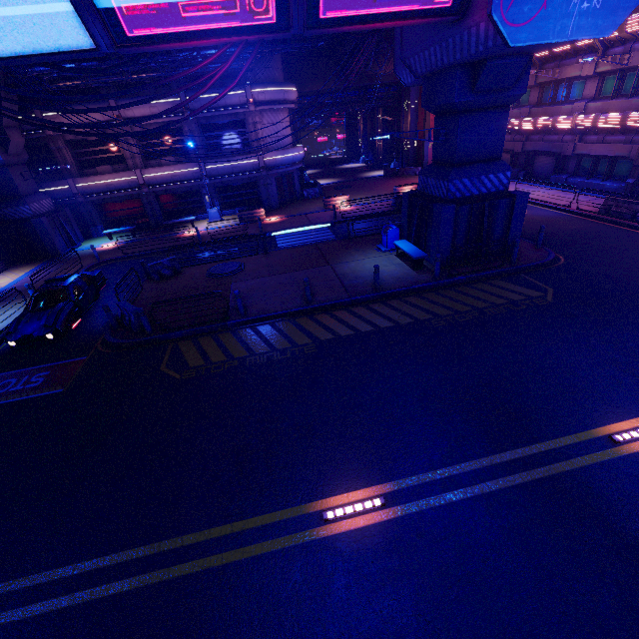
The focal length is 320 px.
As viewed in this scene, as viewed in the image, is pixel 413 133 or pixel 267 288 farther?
pixel 413 133

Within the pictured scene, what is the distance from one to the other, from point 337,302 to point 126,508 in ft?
29.8

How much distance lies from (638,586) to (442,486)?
284 cm

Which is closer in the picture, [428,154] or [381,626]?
[381,626]

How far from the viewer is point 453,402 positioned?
8.02 m

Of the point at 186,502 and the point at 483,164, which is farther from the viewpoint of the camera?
the point at 483,164

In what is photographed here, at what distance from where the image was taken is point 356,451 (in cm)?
715

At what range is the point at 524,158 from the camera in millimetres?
27500

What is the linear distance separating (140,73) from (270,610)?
28.4 m

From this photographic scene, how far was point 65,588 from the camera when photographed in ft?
18.1

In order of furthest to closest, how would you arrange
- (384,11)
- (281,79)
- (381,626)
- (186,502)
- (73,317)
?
1. (281,79)
2. (73,317)
3. (384,11)
4. (186,502)
5. (381,626)

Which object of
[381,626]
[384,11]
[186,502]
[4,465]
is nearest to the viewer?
[381,626]

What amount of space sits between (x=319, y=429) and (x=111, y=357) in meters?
8.52

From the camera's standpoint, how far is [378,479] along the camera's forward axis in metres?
6.54

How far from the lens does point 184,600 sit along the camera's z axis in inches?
204

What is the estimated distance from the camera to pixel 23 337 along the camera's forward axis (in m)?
12.0

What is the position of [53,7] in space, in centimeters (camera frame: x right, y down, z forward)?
(-609, -714, 732)

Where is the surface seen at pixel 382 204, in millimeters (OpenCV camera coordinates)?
(5234, -9520, 26375)

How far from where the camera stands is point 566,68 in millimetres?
22406

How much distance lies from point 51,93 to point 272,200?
17.1 metres

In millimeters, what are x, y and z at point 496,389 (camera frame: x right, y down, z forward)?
(4568, 1814, 8234)

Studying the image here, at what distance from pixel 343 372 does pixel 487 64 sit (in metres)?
11.5

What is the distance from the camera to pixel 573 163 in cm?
2364
